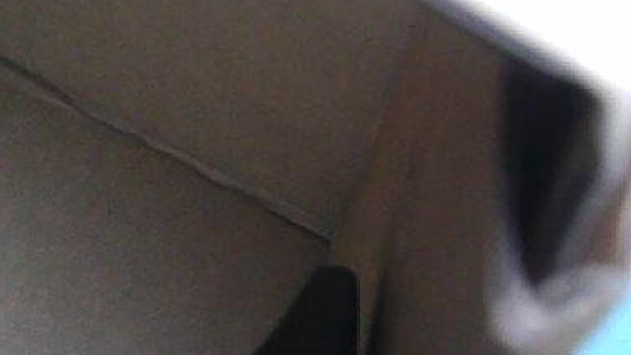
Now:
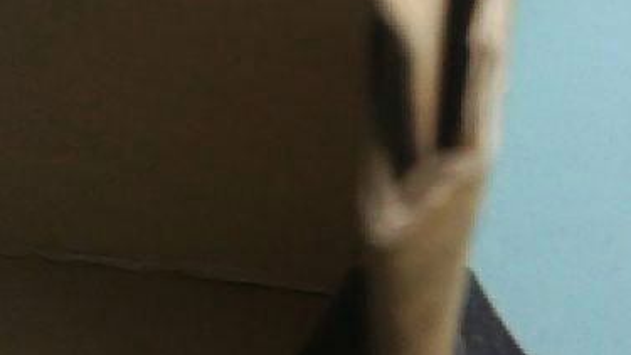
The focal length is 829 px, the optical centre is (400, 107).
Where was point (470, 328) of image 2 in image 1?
on the gripper
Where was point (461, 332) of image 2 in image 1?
on the gripper
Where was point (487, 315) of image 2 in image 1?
on the gripper
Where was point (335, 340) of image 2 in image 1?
on the gripper
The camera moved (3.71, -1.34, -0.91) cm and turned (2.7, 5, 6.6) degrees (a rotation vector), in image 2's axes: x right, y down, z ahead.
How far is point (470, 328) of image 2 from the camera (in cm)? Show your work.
Match in image 1: it moves with the camera, so can't triangulate
Depth by eye: about 9.7 cm
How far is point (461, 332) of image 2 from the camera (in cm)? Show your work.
Match in image 1: it moves with the camera, so can't triangulate
Depth by eye: about 9.6 cm
